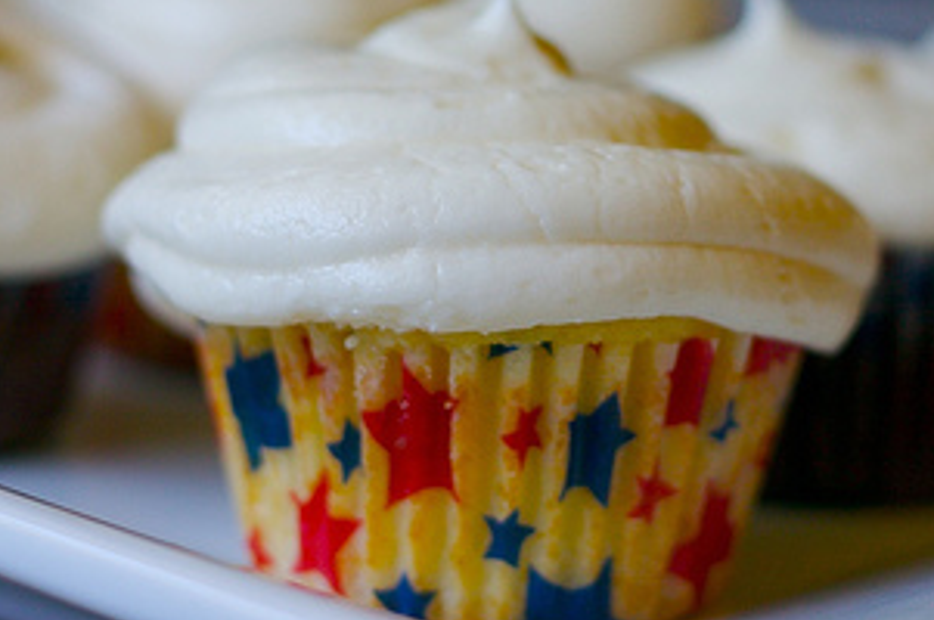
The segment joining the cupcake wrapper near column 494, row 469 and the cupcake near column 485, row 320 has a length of 0.023 m.
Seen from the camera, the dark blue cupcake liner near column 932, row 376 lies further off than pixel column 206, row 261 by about 0.078 m.
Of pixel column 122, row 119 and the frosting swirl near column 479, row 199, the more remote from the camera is pixel column 122, row 119.
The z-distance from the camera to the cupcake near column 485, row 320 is 0.288 m.
